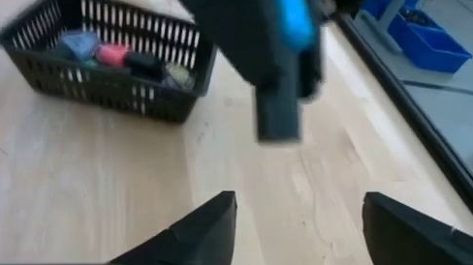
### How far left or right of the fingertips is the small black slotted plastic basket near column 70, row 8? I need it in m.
0.199m to the left.

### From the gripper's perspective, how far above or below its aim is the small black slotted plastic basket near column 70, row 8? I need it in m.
0.078m up.

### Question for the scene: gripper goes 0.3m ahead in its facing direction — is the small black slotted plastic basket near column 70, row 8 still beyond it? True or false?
False.

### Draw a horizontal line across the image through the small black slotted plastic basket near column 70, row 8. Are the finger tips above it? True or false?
False.

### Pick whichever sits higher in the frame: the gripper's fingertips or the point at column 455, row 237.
The gripper's fingertips.

